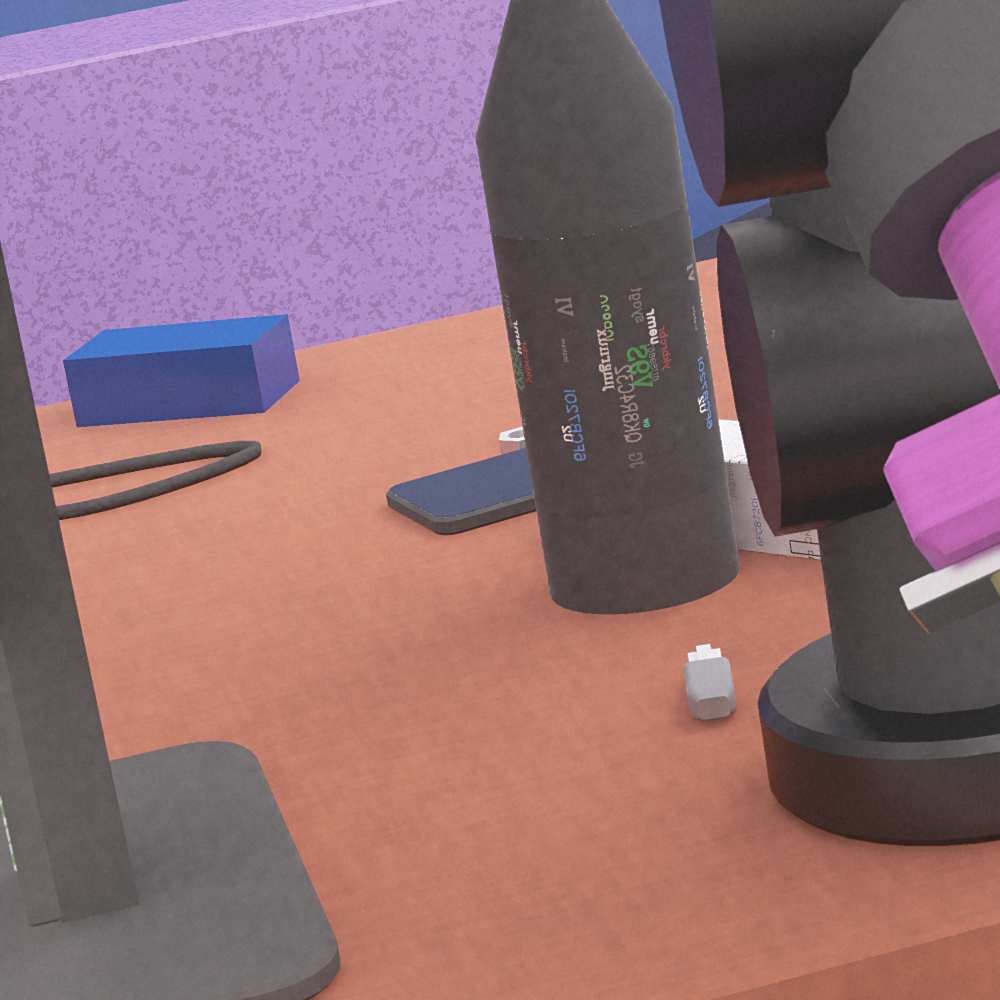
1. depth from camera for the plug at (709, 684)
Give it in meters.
1.15 meters, roughly.
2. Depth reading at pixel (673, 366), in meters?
Maybe 1.24 meters.
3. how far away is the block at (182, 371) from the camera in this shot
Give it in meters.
1.64 meters or so.
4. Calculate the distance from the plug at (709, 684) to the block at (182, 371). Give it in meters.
Looks like 0.56 meters.
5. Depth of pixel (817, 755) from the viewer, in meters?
The depth is 1.03 meters.
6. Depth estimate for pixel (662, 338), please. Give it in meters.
1.24 meters or so.
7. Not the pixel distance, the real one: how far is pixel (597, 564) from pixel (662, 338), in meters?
Approximately 0.09 meters.
